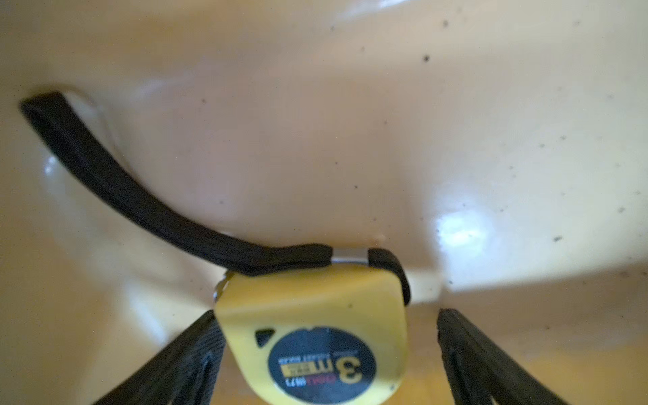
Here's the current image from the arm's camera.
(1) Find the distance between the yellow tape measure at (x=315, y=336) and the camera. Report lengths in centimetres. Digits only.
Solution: 7.5
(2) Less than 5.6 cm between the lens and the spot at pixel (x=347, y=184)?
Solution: no
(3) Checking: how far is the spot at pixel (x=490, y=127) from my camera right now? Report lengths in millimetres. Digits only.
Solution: 69
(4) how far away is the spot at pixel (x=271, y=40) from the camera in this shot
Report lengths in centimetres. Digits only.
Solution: 6.1
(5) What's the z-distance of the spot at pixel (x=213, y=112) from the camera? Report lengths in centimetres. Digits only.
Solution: 6.9
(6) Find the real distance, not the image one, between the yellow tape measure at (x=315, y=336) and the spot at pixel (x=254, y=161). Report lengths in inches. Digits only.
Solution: 2.3
